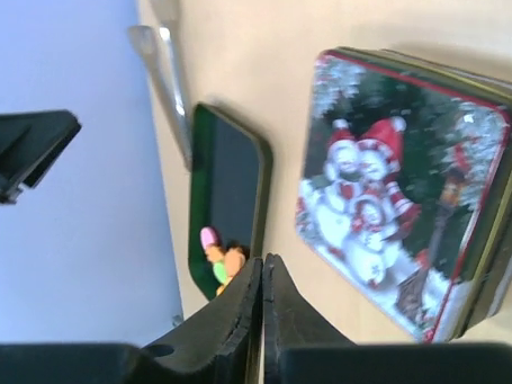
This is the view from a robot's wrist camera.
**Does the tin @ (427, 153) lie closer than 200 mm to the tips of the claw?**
Yes.

